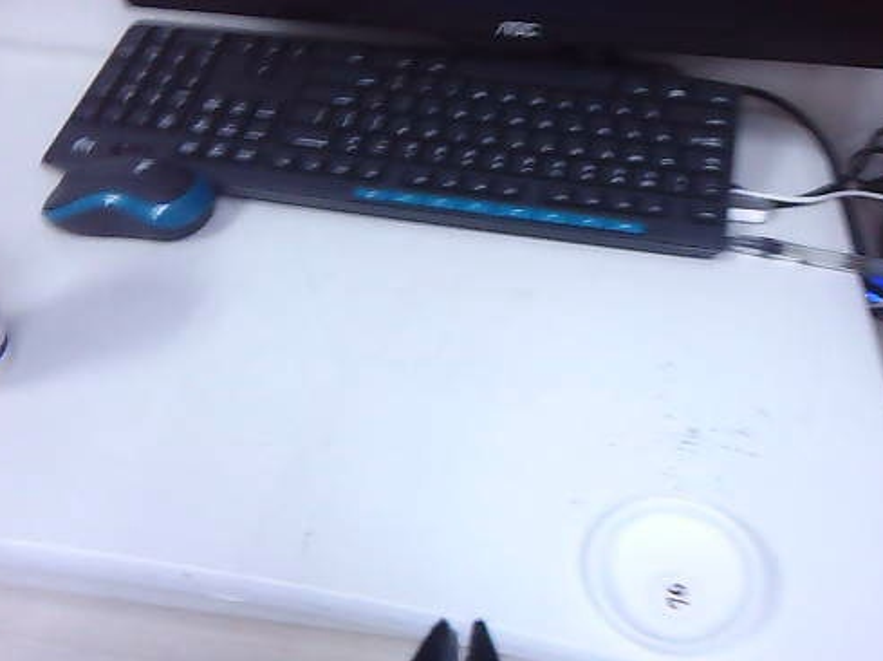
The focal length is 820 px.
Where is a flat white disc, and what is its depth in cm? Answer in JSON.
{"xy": [678, 571], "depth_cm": 32.6}
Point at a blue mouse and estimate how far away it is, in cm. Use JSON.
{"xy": [129, 203], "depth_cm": 47.2}
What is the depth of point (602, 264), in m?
0.49
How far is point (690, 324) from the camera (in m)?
0.45
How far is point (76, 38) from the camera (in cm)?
67.8
